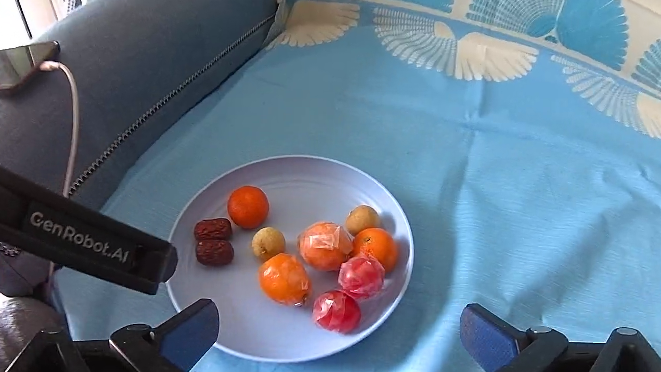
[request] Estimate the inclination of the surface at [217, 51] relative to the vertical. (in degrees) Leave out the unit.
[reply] 5
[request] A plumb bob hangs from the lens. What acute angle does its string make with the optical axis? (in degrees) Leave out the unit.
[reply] 43
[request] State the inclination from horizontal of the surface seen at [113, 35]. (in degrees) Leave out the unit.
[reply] 44
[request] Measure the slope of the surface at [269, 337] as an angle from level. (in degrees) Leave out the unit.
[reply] 7
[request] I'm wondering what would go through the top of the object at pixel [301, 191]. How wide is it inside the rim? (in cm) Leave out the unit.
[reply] 18
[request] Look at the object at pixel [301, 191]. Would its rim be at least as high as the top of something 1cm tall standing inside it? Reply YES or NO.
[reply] YES
